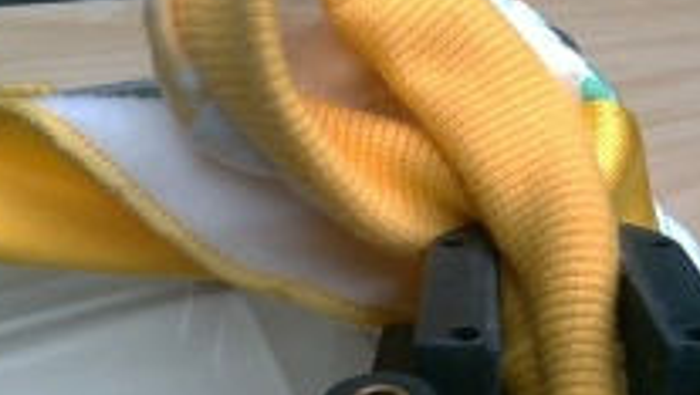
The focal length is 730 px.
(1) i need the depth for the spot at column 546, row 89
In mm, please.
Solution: Somewhere near 100 millimetres.
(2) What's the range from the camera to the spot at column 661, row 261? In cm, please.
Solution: The camera is 8.7 centimetres from the spot at column 661, row 261.
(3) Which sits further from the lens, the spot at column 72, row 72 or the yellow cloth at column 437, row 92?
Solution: The spot at column 72, row 72 is the farther one.
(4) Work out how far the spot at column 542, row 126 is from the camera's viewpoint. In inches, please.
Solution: I'd say 3.8 inches.
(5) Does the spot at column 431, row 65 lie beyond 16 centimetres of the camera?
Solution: No
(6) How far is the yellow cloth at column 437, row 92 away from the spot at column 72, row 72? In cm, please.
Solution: Best guess: 33.0 centimetres.
